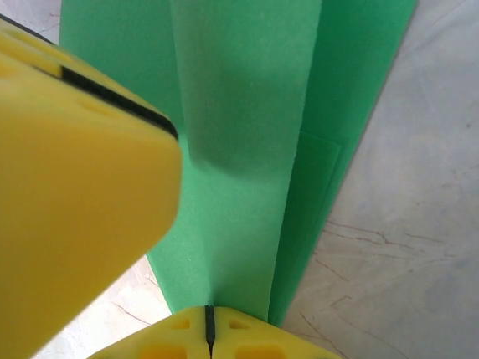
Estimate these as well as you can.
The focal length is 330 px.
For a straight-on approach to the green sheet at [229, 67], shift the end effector 0.3 cm right and 6.7 cm up.
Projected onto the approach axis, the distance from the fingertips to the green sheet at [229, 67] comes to 1.3 cm.
